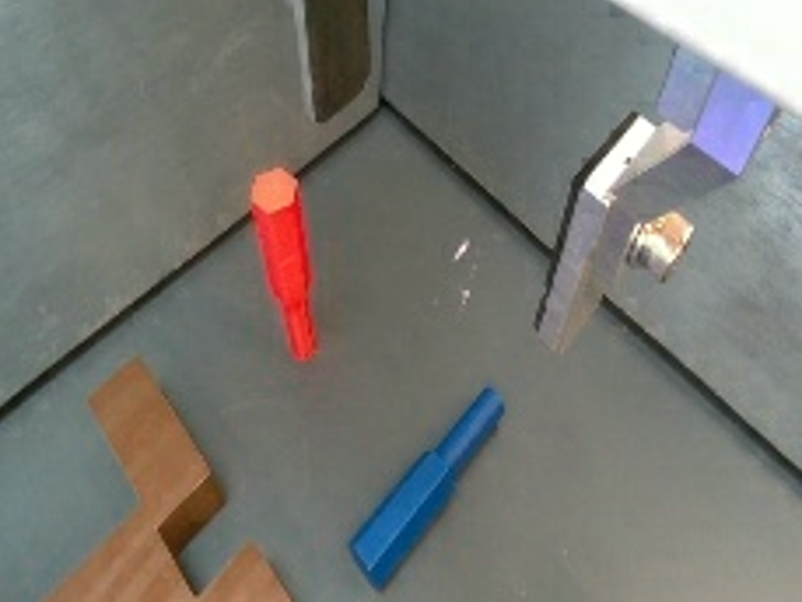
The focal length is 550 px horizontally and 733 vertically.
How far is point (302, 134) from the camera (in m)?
0.397
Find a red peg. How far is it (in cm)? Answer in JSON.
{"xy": [278, 208], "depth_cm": 25.2}
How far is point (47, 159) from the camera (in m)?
0.313
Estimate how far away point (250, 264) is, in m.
0.365
